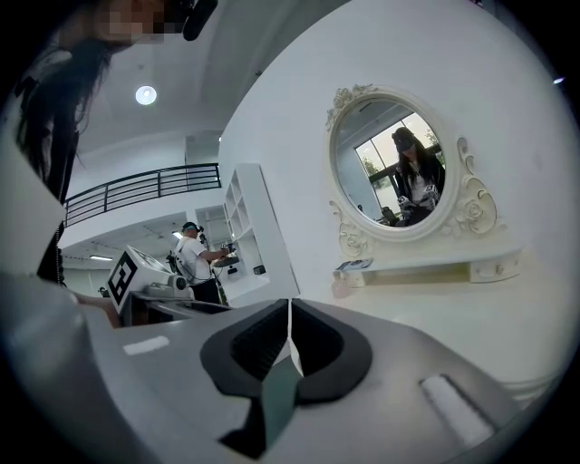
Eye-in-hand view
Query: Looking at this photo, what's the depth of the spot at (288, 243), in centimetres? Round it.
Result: 121 centimetres
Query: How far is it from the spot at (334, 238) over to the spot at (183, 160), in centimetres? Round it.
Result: 449 centimetres
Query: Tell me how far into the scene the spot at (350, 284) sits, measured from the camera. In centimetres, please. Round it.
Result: 54 centimetres
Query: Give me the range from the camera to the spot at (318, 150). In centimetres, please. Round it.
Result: 68 centimetres
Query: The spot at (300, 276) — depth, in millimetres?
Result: 1177 millimetres
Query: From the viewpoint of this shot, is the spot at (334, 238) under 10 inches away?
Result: no
